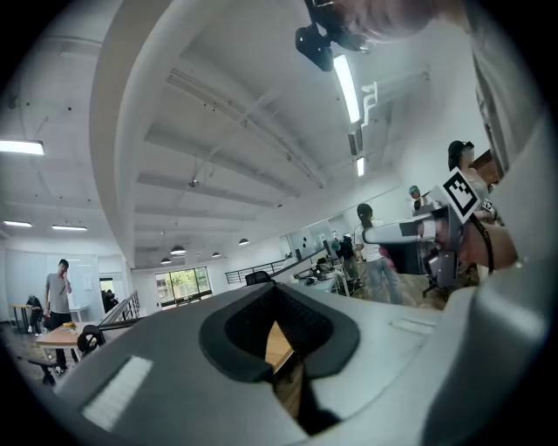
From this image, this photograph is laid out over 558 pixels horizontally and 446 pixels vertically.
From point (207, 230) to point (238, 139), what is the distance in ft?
16.54

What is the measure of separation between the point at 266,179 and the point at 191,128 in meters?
2.63

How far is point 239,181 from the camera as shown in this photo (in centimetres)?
407.3

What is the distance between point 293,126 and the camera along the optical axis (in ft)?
7.95

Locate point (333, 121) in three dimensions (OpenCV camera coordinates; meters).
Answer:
(1.270, -2.248, 2.417)

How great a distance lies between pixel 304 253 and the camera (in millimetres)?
5942

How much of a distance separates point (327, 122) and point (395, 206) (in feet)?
14.11

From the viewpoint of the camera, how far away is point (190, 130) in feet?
6.19

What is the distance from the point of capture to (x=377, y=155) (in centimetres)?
362.2

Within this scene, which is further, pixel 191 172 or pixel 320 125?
pixel 191 172

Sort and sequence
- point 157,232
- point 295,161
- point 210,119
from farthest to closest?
point 157,232 > point 295,161 > point 210,119

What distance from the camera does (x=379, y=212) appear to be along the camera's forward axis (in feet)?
14.99

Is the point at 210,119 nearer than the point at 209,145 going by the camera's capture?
Yes

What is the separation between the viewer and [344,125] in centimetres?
253.9

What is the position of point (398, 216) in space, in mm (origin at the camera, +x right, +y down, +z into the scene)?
(4799, -186, 4107)

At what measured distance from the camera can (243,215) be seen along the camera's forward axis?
656.8cm

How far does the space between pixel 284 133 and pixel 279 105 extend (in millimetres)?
566

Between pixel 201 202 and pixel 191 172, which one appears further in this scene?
pixel 201 202

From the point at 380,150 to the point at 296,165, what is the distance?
9.608 ft

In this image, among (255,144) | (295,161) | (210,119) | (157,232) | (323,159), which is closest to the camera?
(210,119)

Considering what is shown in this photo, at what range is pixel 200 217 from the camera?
4.94m

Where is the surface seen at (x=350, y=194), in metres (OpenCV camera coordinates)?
(3.099, -1.128, 5.126)

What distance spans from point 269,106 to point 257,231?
557.2 centimetres
